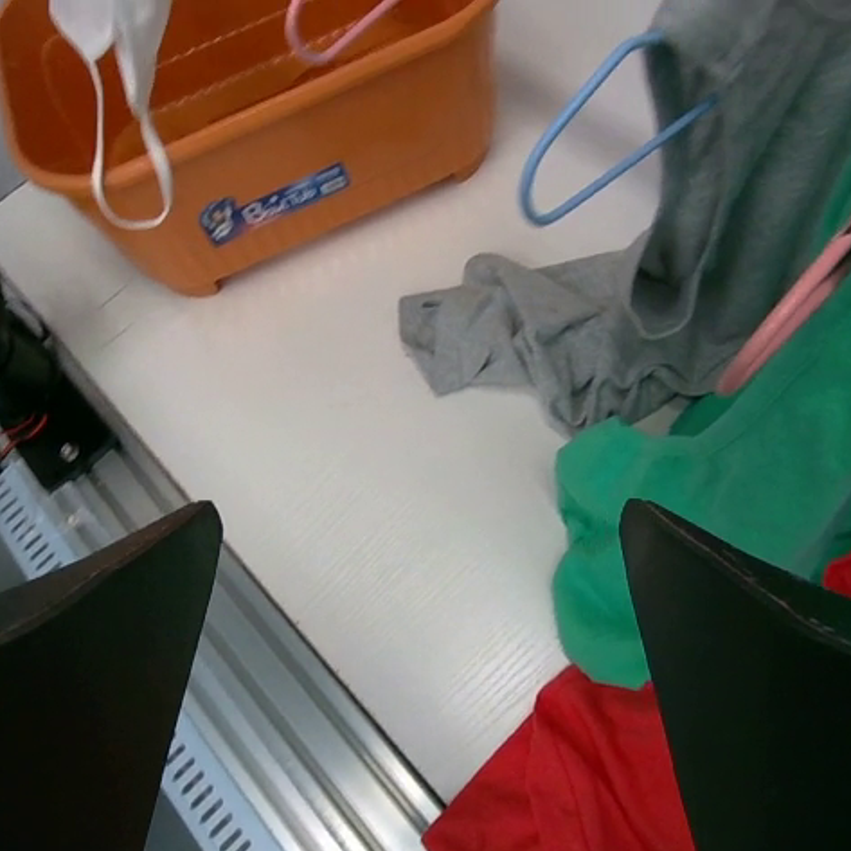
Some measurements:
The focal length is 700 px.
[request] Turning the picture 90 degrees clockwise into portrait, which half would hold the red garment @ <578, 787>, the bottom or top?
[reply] Bottom
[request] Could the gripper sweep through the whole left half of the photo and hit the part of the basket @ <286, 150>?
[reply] Yes
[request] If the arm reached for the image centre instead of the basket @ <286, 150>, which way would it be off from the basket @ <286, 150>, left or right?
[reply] Right
